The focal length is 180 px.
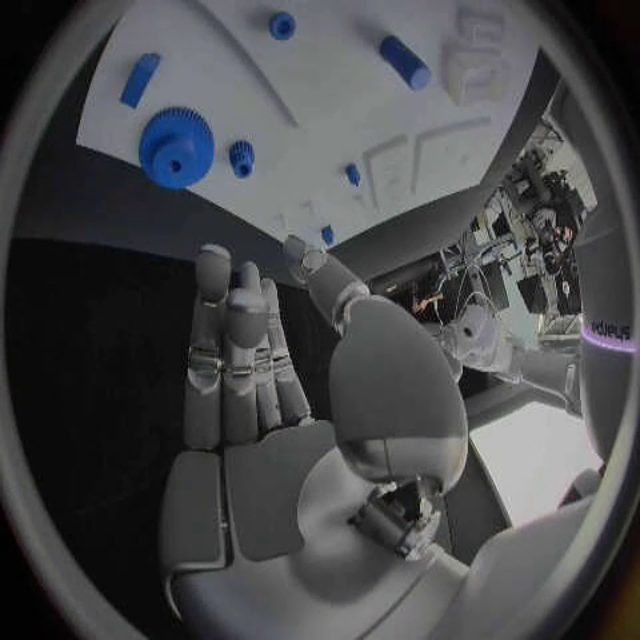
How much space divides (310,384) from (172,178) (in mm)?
1097

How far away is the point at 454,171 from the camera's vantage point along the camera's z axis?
192mm

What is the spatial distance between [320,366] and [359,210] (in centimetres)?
112.9

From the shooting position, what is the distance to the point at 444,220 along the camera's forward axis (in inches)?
14.23

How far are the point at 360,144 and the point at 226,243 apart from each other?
0.215m

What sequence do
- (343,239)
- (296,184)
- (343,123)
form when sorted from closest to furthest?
(343,123)
(296,184)
(343,239)

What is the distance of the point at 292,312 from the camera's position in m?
1.128

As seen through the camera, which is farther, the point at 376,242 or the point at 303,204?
the point at 376,242

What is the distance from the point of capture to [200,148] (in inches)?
3.63

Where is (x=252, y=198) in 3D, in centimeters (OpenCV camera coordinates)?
(-7.3, -11.2, 18.2)

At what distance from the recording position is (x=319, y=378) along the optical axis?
1246mm

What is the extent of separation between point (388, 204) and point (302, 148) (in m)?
0.178

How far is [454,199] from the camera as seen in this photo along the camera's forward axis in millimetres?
273

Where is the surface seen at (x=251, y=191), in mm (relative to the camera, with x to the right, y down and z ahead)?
(-71, -113, 173)

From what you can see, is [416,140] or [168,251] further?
[168,251]

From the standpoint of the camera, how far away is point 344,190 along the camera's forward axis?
0.214 metres

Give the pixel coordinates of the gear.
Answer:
[176, 146]

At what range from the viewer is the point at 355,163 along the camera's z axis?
17.5 cm
